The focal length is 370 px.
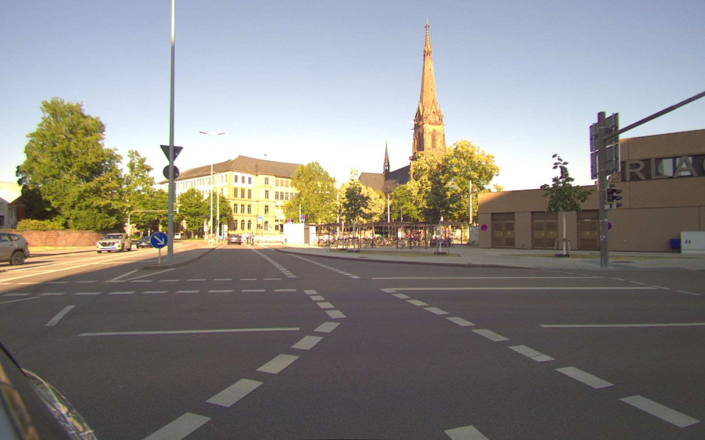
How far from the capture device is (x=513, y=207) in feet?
95.2

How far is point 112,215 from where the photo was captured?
56.9 m

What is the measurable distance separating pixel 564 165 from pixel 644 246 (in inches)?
368

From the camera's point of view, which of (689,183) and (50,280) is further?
(689,183)

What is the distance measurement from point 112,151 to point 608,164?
65.6 meters

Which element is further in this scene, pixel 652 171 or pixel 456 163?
pixel 456 163

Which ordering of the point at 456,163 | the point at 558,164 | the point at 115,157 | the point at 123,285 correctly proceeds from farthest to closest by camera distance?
the point at 456,163, the point at 115,157, the point at 558,164, the point at 123,285

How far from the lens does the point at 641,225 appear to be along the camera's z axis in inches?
950

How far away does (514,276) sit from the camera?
1163 cm

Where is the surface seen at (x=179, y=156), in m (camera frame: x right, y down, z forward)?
(-6.81, -2.47, 14.84)

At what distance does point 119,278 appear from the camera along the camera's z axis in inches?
431

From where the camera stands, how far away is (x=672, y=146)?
76.6 feet

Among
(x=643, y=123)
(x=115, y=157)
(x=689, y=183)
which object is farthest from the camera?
(x=115, y=157)

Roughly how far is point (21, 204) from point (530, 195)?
9458cm

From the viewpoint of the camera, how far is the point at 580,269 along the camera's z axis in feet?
47.1

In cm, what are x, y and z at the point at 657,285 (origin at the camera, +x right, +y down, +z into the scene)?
(798, 166, 940)

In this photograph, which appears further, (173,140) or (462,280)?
(173,140)

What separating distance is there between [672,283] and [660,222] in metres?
18.2

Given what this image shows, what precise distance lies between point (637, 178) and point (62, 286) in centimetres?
3094

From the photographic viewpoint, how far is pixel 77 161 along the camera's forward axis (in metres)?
57.8

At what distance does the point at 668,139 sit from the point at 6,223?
110 meters

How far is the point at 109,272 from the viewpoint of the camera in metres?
12.7

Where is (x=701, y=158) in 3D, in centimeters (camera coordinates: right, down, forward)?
(2192, -364, 2265)
